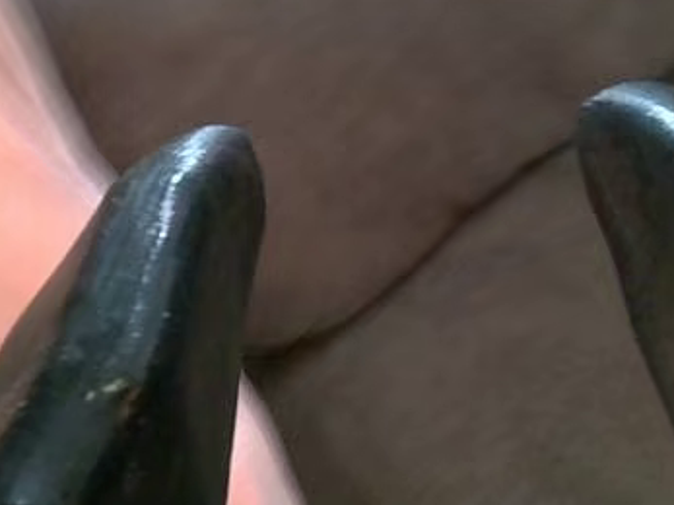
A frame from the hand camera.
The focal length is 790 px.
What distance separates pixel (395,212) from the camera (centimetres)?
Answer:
around 41.0 cm
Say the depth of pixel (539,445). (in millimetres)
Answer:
around 400 mm
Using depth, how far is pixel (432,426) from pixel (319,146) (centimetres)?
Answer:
around 15.9 cm
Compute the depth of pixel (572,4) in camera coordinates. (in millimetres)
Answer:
around 459 mm
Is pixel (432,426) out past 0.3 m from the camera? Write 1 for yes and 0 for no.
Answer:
1
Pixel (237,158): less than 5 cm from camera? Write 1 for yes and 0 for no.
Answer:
0
